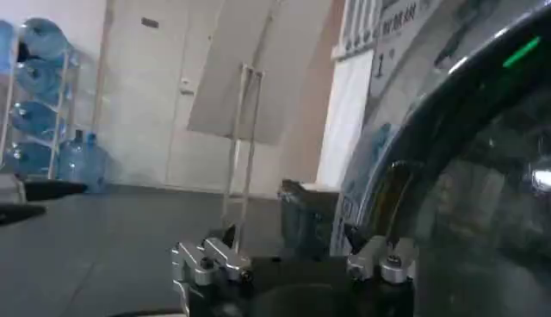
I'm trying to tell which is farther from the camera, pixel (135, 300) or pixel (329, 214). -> Pixel (329, 214).
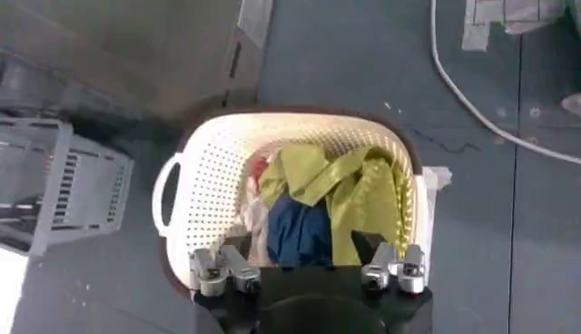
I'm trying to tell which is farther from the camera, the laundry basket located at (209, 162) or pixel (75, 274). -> Pixel (75, 274).
